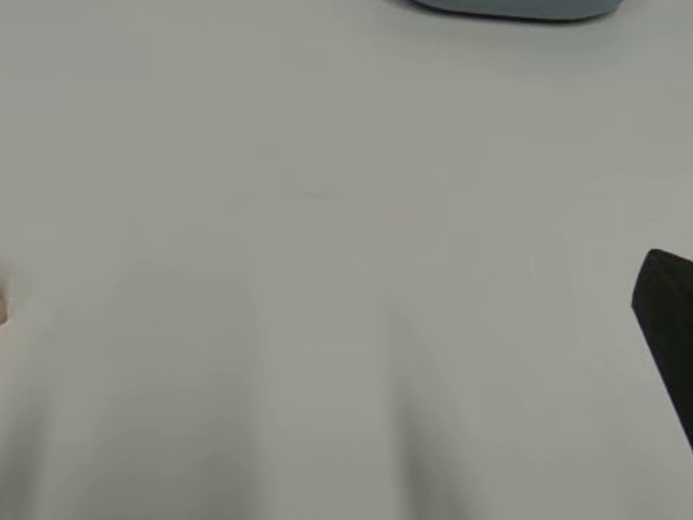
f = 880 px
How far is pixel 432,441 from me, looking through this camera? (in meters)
0.243 m

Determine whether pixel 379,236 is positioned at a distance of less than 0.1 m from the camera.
No

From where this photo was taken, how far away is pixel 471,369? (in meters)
0.267 m

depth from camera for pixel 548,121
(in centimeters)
38.5 cm

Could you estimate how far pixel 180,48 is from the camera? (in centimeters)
43.1 cm

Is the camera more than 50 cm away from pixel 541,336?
No

